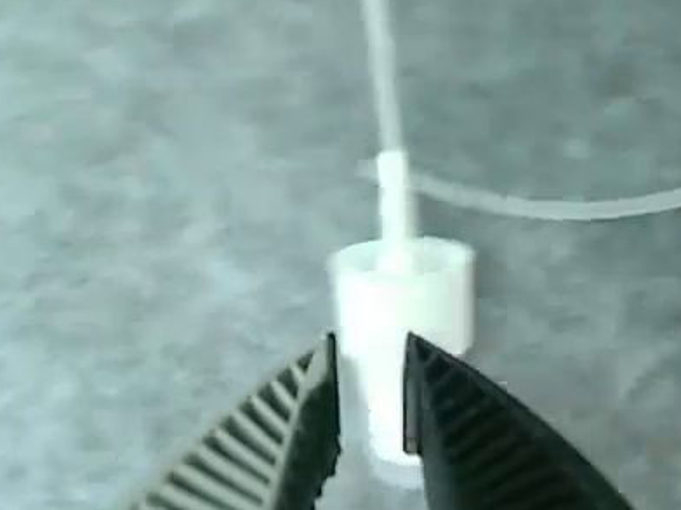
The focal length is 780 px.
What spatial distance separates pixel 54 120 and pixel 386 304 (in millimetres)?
64

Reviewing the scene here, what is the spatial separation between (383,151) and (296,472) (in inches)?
2.28

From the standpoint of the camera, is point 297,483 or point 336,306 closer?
point 297,483

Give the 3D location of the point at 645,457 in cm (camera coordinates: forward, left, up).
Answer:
(14.3, -5.8, -3.8)

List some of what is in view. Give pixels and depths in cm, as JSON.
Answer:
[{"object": "thin dip tube", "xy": [374, 11], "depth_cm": 12.7}]

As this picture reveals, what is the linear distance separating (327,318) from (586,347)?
47mm

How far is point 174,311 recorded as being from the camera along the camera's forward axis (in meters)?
0.15

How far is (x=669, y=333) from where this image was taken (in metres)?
0.14

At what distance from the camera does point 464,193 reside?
13.3 centimetres

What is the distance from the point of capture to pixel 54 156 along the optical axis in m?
0.14

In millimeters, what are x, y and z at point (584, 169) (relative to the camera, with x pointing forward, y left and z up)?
(129, -41, 15)

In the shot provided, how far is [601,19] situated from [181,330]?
91mm

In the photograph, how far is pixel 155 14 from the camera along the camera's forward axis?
13.2 centimetres

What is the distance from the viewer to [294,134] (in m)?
0.13

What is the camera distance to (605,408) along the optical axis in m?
0.14

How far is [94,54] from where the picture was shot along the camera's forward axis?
5.33 inches

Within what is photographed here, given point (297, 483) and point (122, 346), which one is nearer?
point (297, 483)
